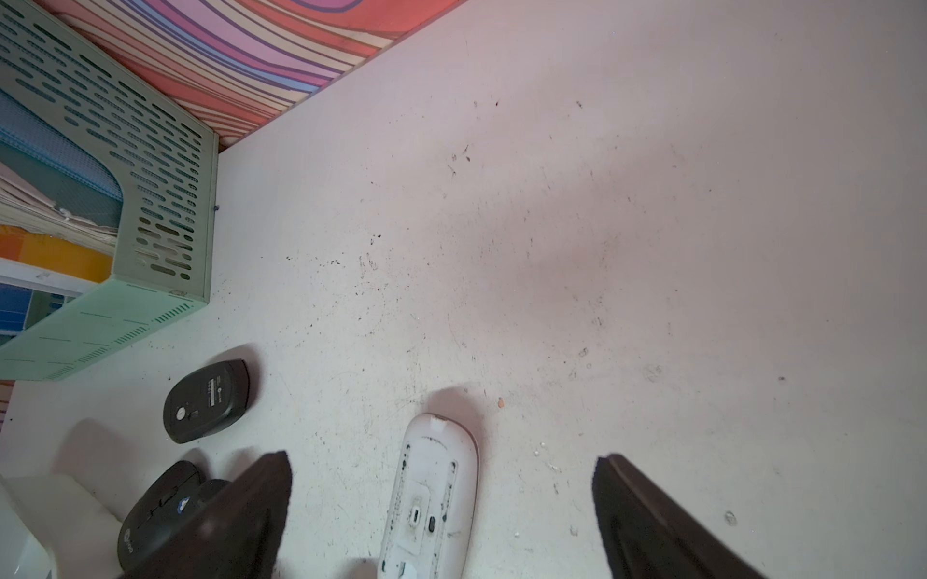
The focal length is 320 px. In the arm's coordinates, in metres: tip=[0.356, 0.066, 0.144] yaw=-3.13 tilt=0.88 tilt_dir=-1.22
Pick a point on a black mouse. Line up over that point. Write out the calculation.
Black mouse: pixel (178, 493)
Where the gripper would land: (525, 442)
Error right in the image ≈ -0.317 m
Error up in the image ≈ -0.049 m
Image right, in the arm's axes = (cos(yaw), sin(yaw)) = (cos(-3.13), sin(-3.13)) = (-1.000, -0.012)
Image up, in the arm's axes = (-sin(yaw), cos(yaw)) = (0.012, -1.000)
Move = error right * image right + error up * image up = -0.317 * (-1.000, -0.012) + (-0.049) * (0.012, -1.000) = (0.316, 0.053) m
New position = tip + move = (0.356, 0.066) + (0.316, 0.053) = (0.672, 0.119) m
Distance to move = sqrt(0.316^2 + 0.053^2) = 0.320 m
Lined up before the move (within 0.02 m)? 0.320 >= 0.02, so no
